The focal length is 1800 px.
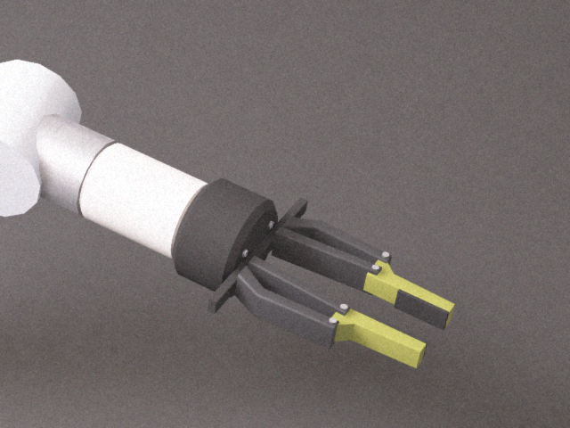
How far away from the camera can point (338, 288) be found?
1405 millimetres

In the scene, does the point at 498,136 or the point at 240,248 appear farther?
the point at 498,136

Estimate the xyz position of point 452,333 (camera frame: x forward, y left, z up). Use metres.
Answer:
(1.374, -0.128, -0.091)

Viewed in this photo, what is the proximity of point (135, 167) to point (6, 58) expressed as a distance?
1.613ft

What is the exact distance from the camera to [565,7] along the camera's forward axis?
1.68 m

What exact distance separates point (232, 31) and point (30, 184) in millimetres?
511

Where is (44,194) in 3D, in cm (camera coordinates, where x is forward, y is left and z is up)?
(117.1, 15.7, 1.2)

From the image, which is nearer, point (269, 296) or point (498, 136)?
point (269, 296)

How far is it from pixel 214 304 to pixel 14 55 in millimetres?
580

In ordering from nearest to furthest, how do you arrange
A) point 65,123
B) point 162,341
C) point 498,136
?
1. point 65,123
2. point 162,341
3. point 498,136

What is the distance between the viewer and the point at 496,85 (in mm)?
1590

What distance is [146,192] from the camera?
113.7 cm

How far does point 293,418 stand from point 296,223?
0.21 m

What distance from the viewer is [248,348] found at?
135.8 centimetres

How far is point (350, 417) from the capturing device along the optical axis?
4.300 ft

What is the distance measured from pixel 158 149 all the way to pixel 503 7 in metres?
0.37

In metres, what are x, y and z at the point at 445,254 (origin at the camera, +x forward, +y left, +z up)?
(1.435, -0.128, -0.032)

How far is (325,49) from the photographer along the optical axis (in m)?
1.62

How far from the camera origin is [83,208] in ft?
3.80

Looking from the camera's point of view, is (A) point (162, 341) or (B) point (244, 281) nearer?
(B) point (244, 281)

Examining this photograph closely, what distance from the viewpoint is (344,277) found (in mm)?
1141

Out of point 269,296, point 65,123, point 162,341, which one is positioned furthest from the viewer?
point 162,341

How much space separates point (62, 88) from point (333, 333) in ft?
0.85
